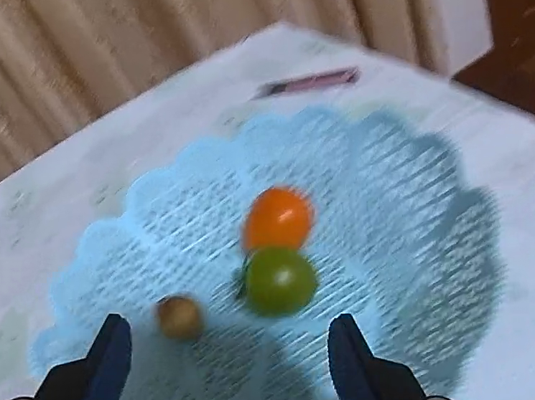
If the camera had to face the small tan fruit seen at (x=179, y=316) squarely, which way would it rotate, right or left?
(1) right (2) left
2
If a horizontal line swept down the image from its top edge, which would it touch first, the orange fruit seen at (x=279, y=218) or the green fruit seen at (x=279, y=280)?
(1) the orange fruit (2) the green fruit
1
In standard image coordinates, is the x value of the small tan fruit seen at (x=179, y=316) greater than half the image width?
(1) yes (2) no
2
